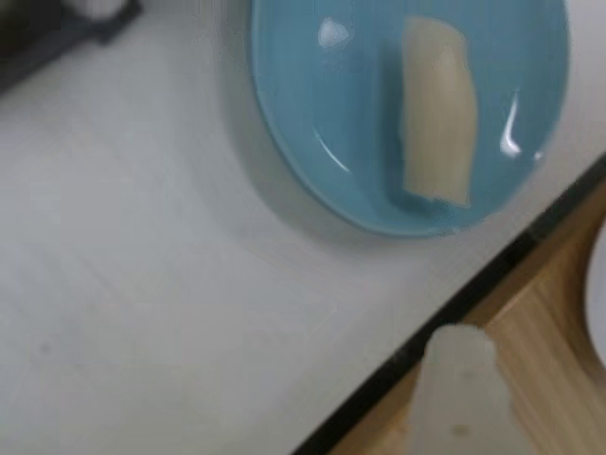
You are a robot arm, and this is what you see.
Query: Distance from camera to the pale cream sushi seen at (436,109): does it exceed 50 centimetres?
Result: no
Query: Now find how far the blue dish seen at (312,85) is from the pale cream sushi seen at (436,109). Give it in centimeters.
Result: 7.0 centimetres or so.
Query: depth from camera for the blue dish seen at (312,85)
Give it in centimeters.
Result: That's 34.6 centimetres.
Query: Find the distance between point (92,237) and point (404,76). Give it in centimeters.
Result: approx 19.3 centimetres
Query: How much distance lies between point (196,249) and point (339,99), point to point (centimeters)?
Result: About 11.6 centimetres apart.
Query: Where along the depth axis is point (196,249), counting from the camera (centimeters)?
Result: The depth is 33.9 centimetres.
